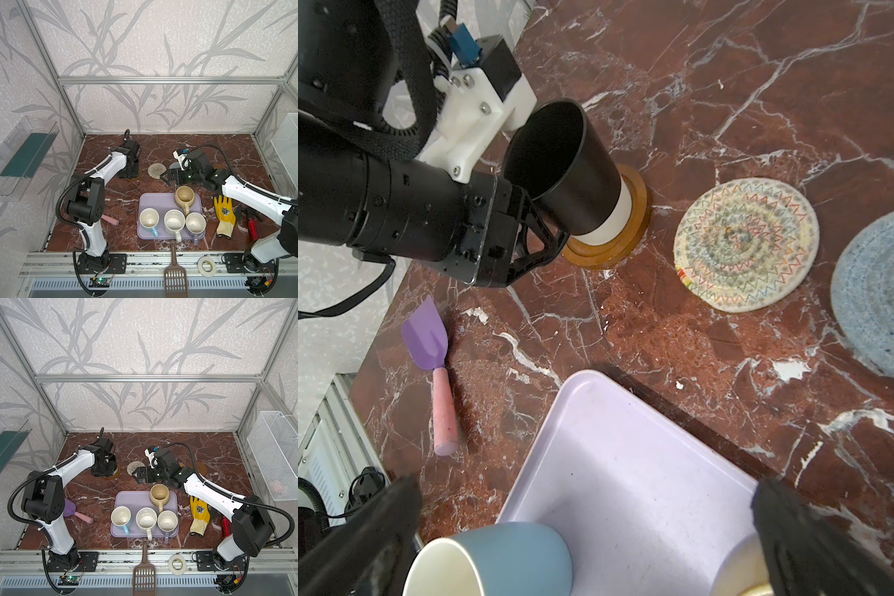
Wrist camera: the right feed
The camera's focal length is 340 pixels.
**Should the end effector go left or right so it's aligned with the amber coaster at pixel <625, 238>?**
right

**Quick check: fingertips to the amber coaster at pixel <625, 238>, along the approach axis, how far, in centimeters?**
25.1 centimeters

